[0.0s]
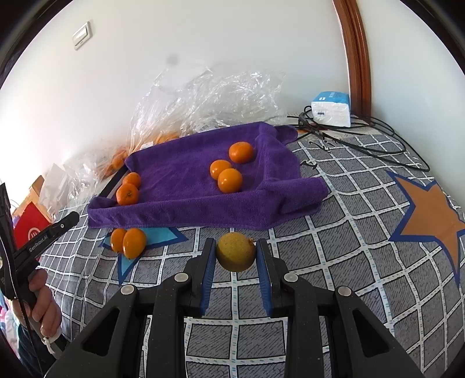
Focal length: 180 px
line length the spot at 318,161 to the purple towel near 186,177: 8.5 inches
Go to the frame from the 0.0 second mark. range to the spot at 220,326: 4.9 inches
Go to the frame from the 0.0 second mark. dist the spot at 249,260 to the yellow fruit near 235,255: 0.4 inches
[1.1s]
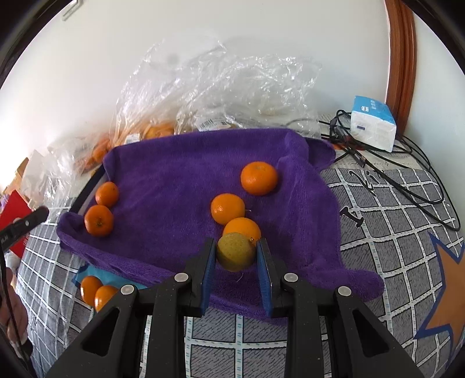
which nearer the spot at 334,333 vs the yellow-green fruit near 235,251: the spot at 334,333
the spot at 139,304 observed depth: 2.3 inches
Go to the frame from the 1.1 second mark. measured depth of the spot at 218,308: 5.0 inches
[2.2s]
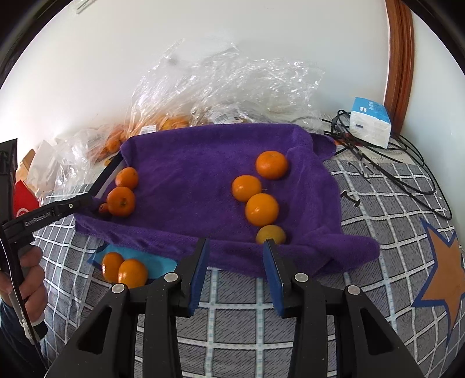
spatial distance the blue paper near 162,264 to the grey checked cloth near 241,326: 4.1 inches
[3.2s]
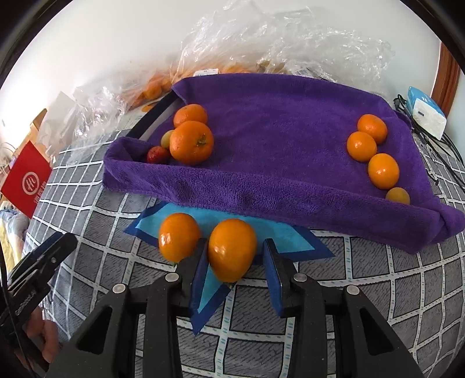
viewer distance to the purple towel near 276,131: 7.3 inches
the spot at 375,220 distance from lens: 3.9 inches
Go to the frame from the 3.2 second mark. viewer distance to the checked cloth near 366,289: 3.6 inches
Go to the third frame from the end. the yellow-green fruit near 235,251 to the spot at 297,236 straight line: 2.3 inches
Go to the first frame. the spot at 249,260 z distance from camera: 4.1 inches
